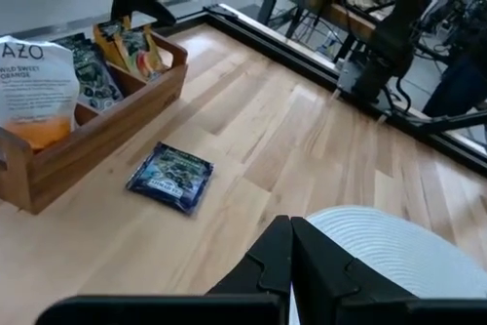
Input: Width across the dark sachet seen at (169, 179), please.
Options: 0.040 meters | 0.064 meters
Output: 0.064 meters
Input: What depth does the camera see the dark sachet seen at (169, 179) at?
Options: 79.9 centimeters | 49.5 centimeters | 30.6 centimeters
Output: 30.6 centimeters
